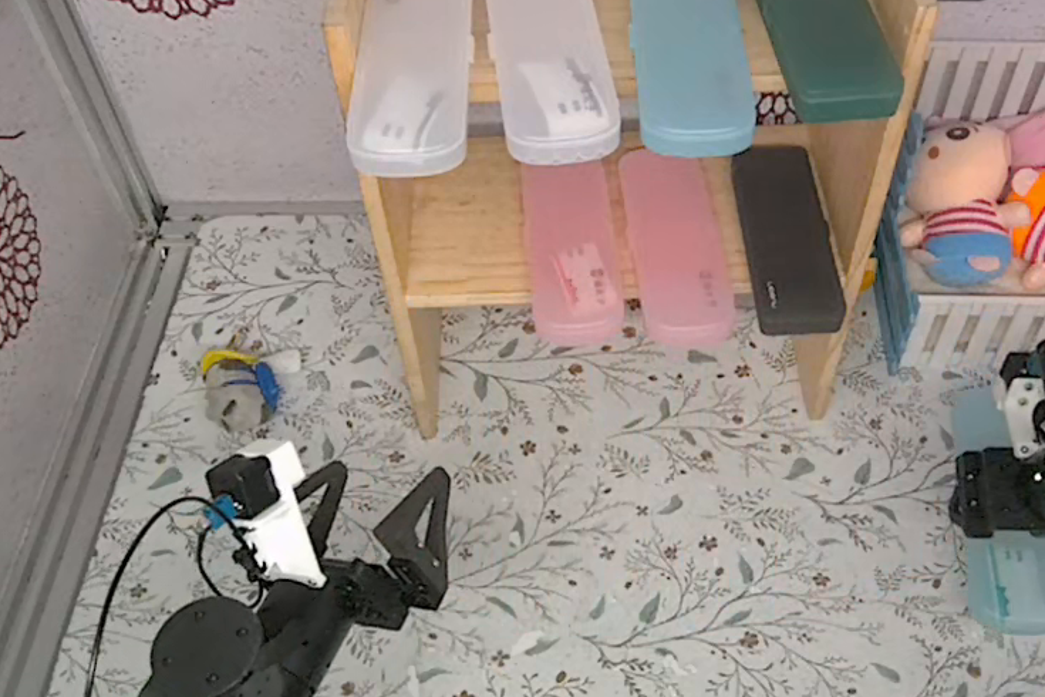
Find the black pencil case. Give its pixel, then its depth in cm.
(792, 256), 89.6 cm
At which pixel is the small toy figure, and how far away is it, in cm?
(240, 393), 101.6 cm
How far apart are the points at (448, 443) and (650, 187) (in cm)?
32.5
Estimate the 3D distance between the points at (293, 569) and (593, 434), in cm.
44.7
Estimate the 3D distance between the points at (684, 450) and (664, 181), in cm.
26.8
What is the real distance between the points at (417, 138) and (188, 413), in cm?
54.5
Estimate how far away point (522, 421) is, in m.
1.054
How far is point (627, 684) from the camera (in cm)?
88.6
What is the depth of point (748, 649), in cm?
90.5
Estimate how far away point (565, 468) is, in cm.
102.2
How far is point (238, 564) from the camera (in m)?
0.623
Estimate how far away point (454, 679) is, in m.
0.894
